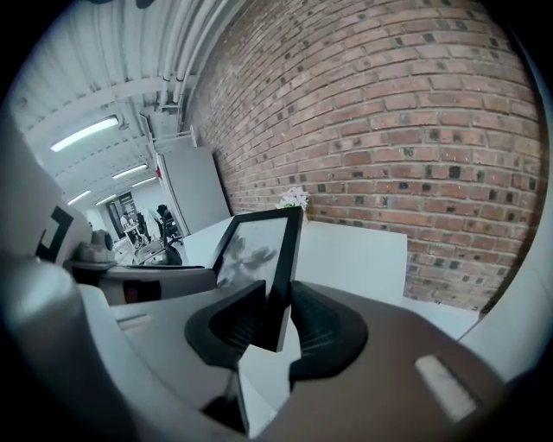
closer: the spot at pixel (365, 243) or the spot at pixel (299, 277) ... the spot at pixel (299, 277)
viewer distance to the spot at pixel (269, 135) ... 69.1 cm
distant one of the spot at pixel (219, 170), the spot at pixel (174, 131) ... the spot at pixel (174, 131)
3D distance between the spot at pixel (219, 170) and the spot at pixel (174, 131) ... 224.1 cm
